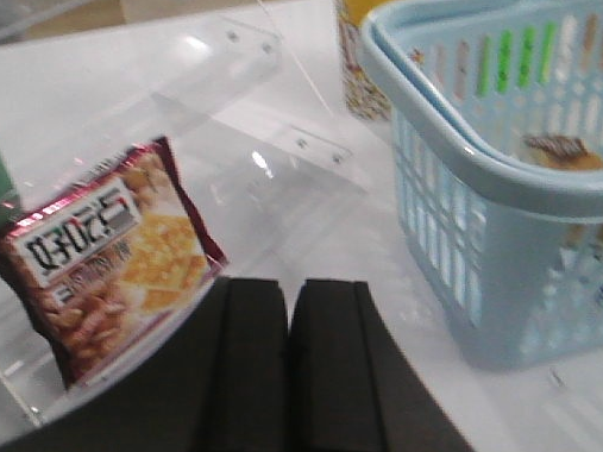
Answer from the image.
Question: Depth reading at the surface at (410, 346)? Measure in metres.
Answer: 0.435

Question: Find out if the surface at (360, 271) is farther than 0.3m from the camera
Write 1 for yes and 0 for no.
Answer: 1

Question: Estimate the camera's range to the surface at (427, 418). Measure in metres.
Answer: 0.079

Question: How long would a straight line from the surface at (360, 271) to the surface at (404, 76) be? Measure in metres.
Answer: 0.188

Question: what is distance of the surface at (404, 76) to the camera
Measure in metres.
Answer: 0.356

